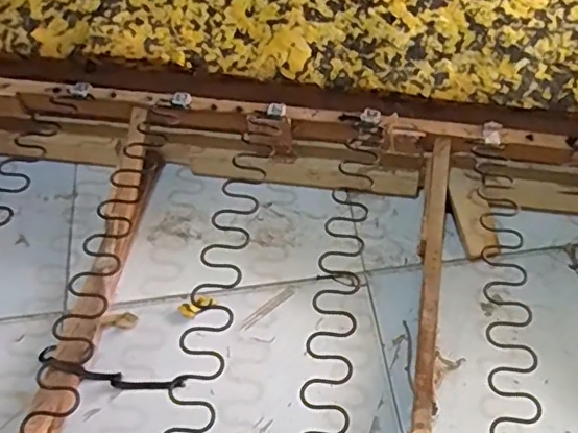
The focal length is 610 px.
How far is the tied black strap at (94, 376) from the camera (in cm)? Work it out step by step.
Edges: (39, 354), (178, 388)
Real size ≈ 17.2 cm
Apparent size = sqrt((178 - 39)^2 + (388 - 354)^2) = 143 px
Depth = focal length * real size / apparent size = 610 * 17.2 / 143 = 73.4 cm
